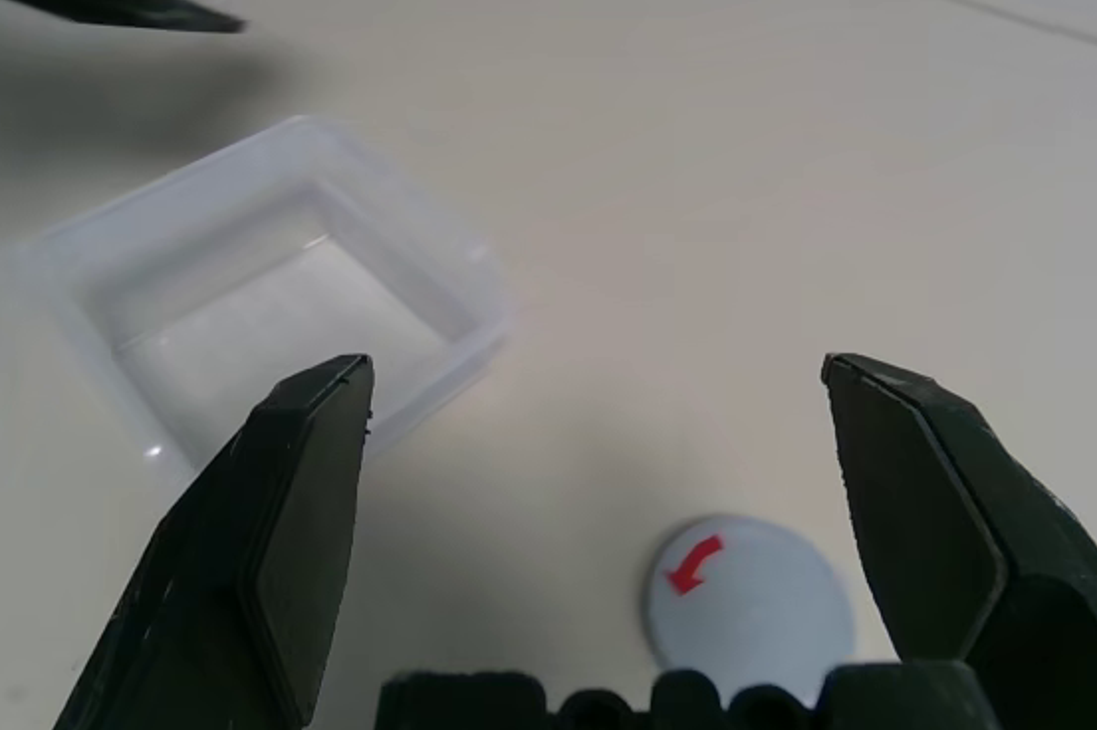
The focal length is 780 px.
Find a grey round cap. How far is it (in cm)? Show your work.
Position in the image: (746, 594)
Opposite edges: (641, 605), (851, 610)
Size in the image = √((851 − 641)² + (610 − 605)²) = 210 px
Physical size ≈ 5.0 cm
Distance = focal length × physical size ÷ size in the image = 780 × 5.0 ÷ 210 = 18.6 cm
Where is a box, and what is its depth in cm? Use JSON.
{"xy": [280, 286], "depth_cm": 27.9}
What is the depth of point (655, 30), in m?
0.383
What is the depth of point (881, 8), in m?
0.395
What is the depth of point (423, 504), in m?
0.214
